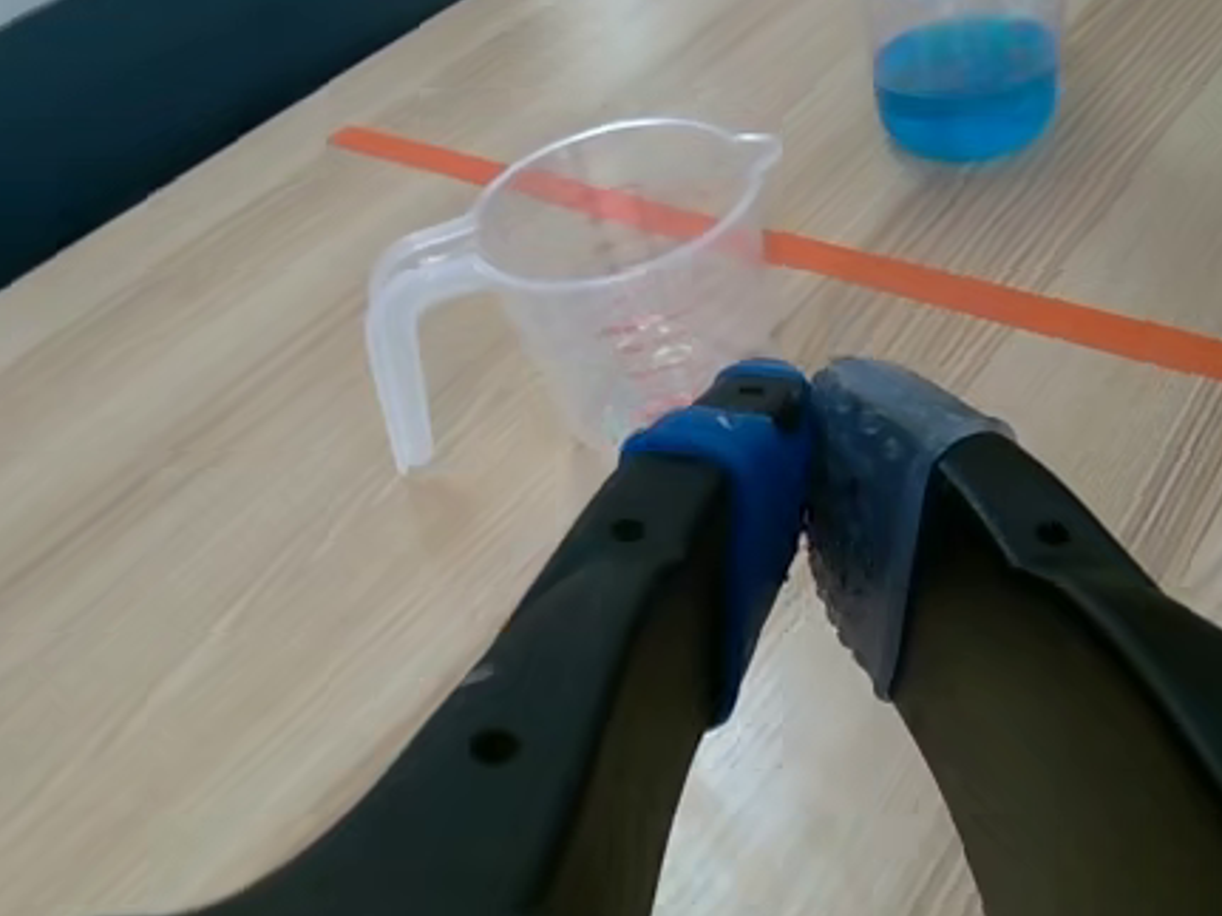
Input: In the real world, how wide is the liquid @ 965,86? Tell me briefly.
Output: My estimate is 7.3 cm.
